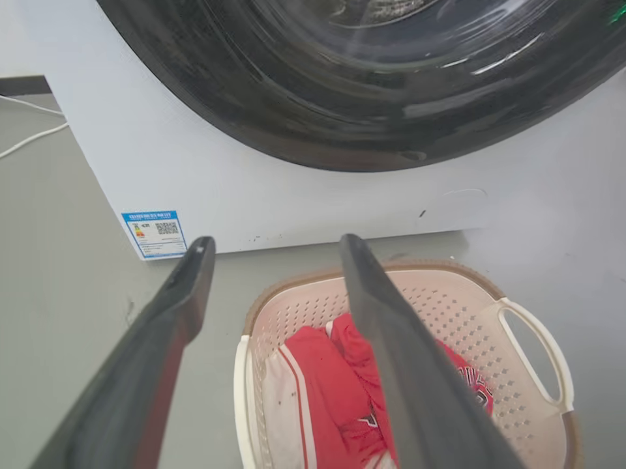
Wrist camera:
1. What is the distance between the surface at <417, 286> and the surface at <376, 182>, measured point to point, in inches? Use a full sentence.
The straight-line distance between the surface at <417, 286> and the surface at <376, 182> is 6.1 in.
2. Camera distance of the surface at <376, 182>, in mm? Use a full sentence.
The surface at <376, 182> has a depth from the camera of 469 mm.
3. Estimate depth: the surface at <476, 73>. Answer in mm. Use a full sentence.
Looking through the camera, the surface at <476, 73> is about 329 mm away.
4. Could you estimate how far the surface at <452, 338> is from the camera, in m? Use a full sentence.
From the viewpoint of this photo, the surface at <452, 338> is 0.423 m away.
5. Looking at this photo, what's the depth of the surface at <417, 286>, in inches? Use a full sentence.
Along the camera's viewing axis, the surface at <417, 286> is 16.7 in out.
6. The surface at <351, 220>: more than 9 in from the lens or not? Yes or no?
yes
